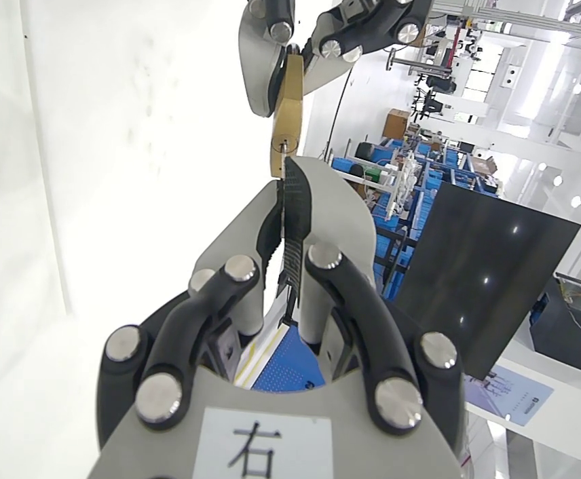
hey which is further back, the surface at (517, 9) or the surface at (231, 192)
the surface at (517, 9)
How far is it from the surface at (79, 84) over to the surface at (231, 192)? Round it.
0.2 m
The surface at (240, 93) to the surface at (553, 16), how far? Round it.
3.4 m
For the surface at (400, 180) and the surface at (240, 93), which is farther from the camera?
the surface at (400, 180)
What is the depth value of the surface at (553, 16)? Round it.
2.4 m
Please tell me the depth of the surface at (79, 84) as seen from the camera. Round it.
0.2 m
